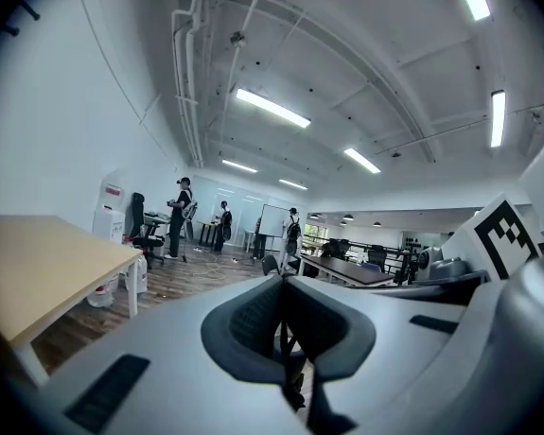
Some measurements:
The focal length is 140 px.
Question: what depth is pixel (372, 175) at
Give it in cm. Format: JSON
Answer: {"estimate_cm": 428}

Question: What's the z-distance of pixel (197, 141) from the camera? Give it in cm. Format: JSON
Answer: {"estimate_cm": 334}

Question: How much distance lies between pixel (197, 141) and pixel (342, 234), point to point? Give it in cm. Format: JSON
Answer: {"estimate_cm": 566}

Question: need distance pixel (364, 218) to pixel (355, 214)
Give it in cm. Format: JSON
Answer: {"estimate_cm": 39}

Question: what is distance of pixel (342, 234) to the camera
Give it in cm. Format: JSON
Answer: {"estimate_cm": 506}

